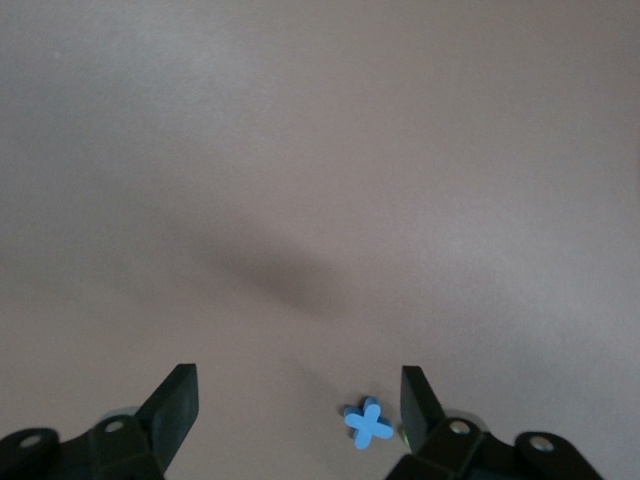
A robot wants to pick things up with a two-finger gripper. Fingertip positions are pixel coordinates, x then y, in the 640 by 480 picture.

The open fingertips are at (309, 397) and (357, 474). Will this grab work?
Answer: No

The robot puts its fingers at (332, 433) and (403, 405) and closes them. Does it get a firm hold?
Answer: Yes

